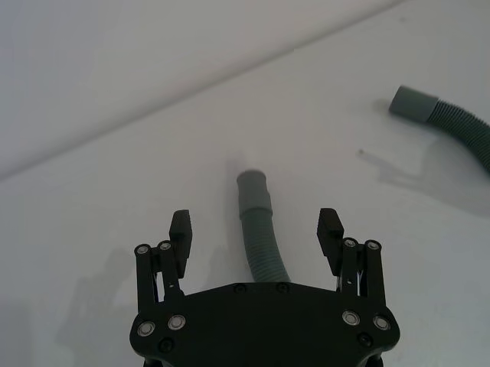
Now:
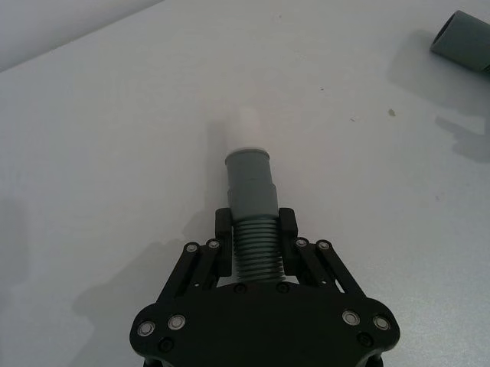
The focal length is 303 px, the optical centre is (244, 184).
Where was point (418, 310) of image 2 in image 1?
hidden
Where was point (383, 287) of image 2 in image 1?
hidden
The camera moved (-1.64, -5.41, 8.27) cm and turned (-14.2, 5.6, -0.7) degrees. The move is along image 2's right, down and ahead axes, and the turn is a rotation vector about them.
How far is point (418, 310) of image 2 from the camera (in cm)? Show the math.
In image 1: hidden, so can't triangulate
Depth ≈ 16.1 cm
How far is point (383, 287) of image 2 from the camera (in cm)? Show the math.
In image 1: hidden, so can't triangulate
Depth ≈ 16.5 cm
